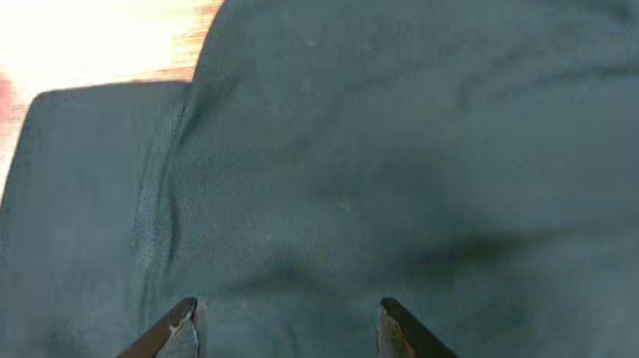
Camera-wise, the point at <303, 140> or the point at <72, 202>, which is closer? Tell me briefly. Looks like the point at <72, 202>.
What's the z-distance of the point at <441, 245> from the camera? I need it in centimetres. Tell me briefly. Estimated at 21.5 cm.
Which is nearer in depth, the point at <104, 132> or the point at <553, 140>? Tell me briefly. The point at <104, 132>.
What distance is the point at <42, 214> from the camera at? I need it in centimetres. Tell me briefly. It's roughly 16.4 cm from the lens.
